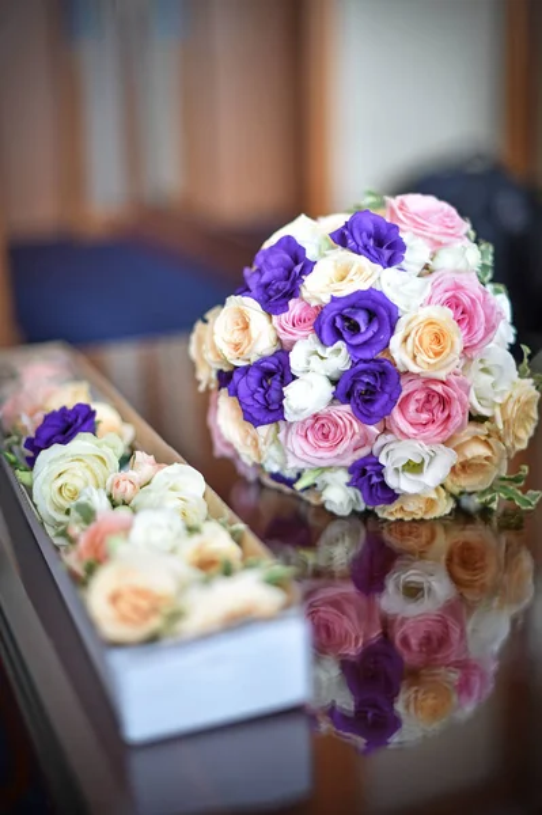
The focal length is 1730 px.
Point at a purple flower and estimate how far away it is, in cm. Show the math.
Location: (359, 322)
Edges: (314, 328), (398, 317)
Span in pixels = √((398 − 314)² + (328 − 317)²) = 85 px
Real span ≈ 5.4 cm
Distance = focal length × real span ÷ span in pixels = 1730 × 5.4 ÷ 85 = 109.9 cm
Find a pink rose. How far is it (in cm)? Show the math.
Location: (328, 439)
Edges: (283, 444), (381, 429)
Span in pixels = √((381 − 283)² + (444 − 429)²) = 99 px
Real span ≈ 6.4 cm
Distance = focal length × real span ÷ span in pixels = 1730 × 6.4 ÷ 99 = 111.8 cm
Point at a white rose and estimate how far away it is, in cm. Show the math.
Location: (228, 603)
Edges: (181, 618), (281, 590)
Span in pixels = √((281 − 181)² + (618 − 590)²) = 104 px
Real span ≈ 5.5 cm
Distance = focal length × real span ÷ span in pixels = 1730 × 5.5 ÷ 104 = 91.5 cm
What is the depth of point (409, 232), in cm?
115.8
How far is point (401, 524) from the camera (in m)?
1.154
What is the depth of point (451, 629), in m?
1.008
